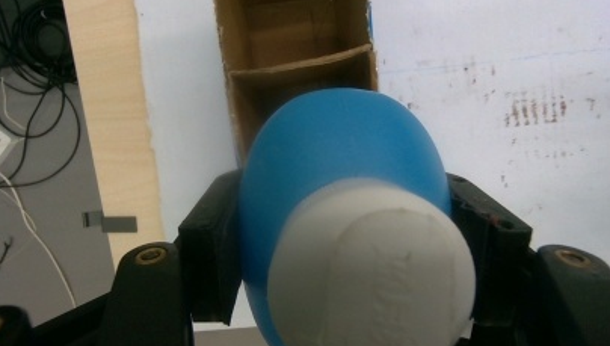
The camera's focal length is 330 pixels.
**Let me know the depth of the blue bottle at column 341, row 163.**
Somewhere near 2.9 in.

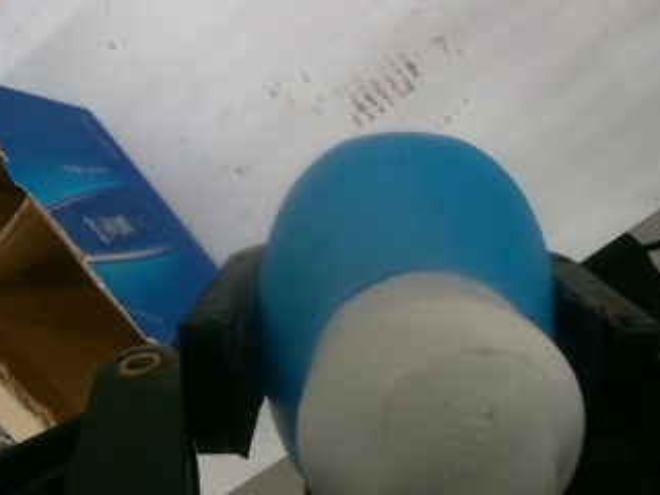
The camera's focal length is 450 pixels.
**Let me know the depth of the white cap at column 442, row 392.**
Somewhere near 2.0 in.

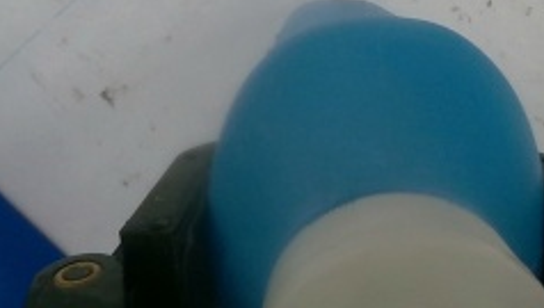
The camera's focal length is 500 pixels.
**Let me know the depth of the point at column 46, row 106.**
Somewhere near 9.3 in.

